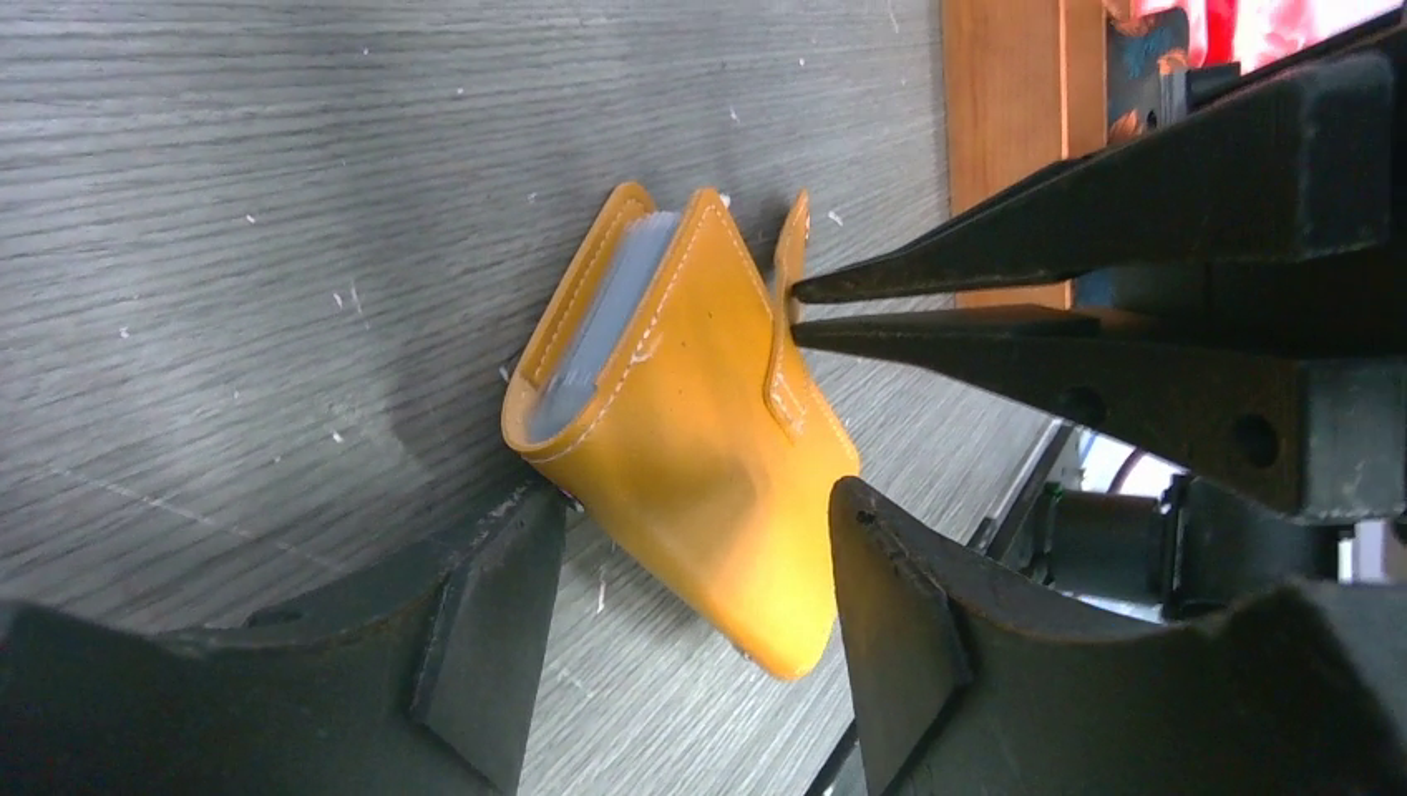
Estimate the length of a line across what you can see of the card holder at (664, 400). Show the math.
Real size ≈ 7.9 cm
Edges: (657, 580), (721, 195)
Size in pixels = sqrt((721 - 657)^2 + (580 - 195)^2) = 390 px
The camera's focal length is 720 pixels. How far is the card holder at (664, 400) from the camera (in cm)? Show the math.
Depth = focal length * real size / size in pixels = 720 * 7.9 / 390 = 14.6 cm
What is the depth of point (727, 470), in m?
0.152
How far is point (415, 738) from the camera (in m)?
0.075
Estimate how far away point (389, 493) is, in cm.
12.4
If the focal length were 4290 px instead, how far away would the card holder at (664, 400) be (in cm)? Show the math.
Depth = focal length * real size / size in pixels = 4290 * 7.9 / 390 = 86.9 cm
